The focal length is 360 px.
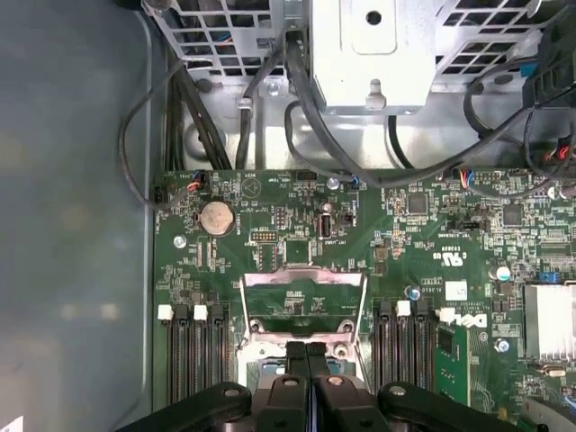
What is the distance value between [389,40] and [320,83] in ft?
0.106

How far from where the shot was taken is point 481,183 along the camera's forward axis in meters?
0.219

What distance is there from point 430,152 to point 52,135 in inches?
8.21

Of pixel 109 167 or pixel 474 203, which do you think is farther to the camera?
pixel 474 203

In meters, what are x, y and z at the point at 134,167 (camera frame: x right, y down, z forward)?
(-0.084, -0.029, 0.199)

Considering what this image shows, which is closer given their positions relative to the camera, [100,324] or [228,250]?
[100,324]

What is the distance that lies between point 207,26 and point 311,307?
164 millimetres

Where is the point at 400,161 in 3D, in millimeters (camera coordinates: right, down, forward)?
(73, -37, 226)

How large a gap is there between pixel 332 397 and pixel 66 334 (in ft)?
0.346

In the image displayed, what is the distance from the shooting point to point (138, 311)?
20.4 centimetres

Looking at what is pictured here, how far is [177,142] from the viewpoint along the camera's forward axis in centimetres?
23.7

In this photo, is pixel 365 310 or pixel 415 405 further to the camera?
pixel 365 310

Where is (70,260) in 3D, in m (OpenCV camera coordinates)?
(-0.085, 0.016, 0.141)

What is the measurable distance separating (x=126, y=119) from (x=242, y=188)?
0.075m

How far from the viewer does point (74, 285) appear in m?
0.144

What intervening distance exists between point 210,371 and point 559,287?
212 mm

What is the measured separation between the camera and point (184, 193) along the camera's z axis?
203 mm

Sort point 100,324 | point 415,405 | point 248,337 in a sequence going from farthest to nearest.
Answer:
1. point 248,337
2. point 100,324
3. point 415,405

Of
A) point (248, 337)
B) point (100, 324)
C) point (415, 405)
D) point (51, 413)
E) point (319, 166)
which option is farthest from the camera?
point (319, 166)

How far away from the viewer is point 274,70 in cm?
22.2

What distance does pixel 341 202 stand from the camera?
8.63 inches

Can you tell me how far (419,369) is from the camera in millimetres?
210

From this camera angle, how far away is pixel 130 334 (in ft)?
0.635
